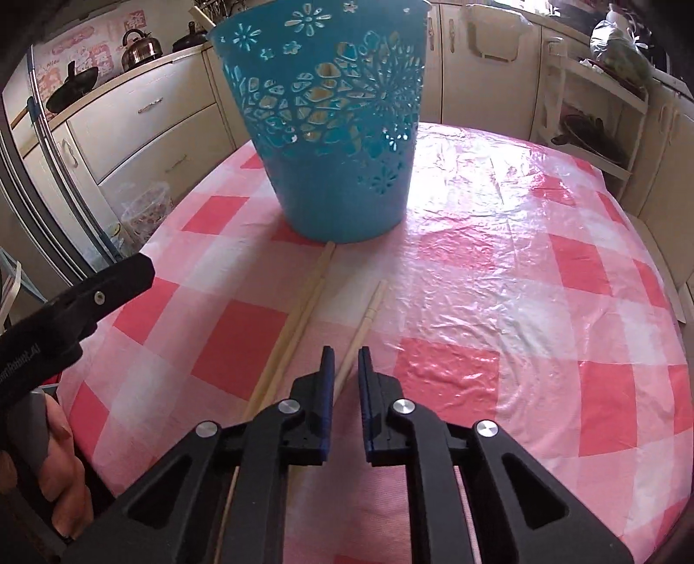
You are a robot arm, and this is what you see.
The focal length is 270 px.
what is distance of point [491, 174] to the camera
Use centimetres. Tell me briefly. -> Along the camera's viewing axis, point [491, 174] is 23.1 centimetres out.
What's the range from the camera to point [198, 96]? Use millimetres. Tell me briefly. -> Relative to the camera, point [198, 96] sits at a depth of 922 millimetres.
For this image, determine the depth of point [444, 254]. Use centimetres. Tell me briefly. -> Along the camera's viewing axis, point [444, 254] is 17.1 centimetres out.
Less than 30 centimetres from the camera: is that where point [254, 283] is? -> yes
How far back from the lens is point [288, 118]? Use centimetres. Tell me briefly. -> In camera coordinates, point [288, 118] has a depth of 11.1 centimetres.
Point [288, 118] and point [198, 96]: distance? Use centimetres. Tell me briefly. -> A string stretched from point [288, 118] to point [198, 96] would measure 140.8 centimetres.
